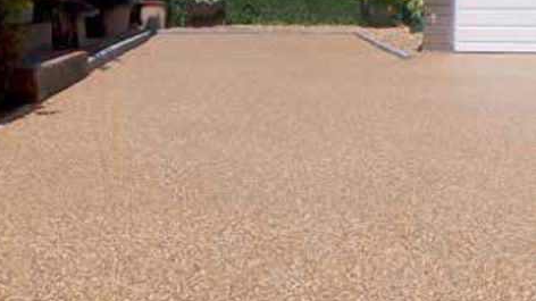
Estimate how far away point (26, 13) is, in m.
7.676
